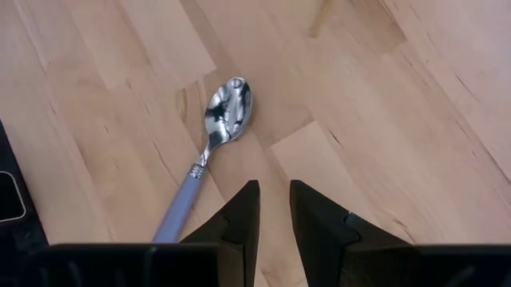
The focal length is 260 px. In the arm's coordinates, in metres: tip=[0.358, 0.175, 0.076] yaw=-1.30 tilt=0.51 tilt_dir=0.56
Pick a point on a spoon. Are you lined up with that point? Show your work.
Spoon: at (229, 107)
Spot straight below the gripper: (285, 184)
Offset right in the image ≈ -0.040 m
Offset up in the image ≈ 0.057 m
Image right, in the arm's axes = (cos(yaw), sin(yaw)) = (cos(-1.30), sin(-1.30)) = (0.267, -0.964)
Image up, in the arm's axes = (-sin(yaw), cos(yaw)) = (0.964, 0.267)
Move = offset right * image right + offset up * image up = -0.040 * (0.267, -0.964) + 0.057 * (0.964, 0.267) = (0.044, 0.054) m
Goal = tip + move = (0.358, 0.175) + (0.044, 0.054) = (0.402, 0.229) m
Distance to move = sqrt(0.044^2 + 0.054^2) = 0.070 m
Lined up (within 0.02 m)? 0.070 >= 0.02, so no
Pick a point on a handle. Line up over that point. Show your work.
Handle: at (171, 226)
Spot straight below the gripper: (285, 184)
Offset right in the image ≈ -0.088 m
Offset up in the image ≈ -0.033 m
Image right, in the arm's axes = (cos(yaw), sin(yaw)) = (cos(-1.30), sin(-1.30)) = (0.267, -0.964)
Image up, in the arm's axes = (-sin(yaw), cos(yaw)) = (0.964, 0.267)
Move = offset right * image right + offset up * image up = -0.088 * (0.267, -0.964) + (-0.033) * (0.964, 0.267) = (-0.055, 0.076) m
Goal = tip + move = (0.358, 0.175) + (-0.055, 0.076) = (0.303, 0.251) m
Distance to move = sqrt((-0.055)^2 + 0.076^2) = 0.094 m
Lined up before moving (within 0.02 m)? 0.094 >= 0.02, so no
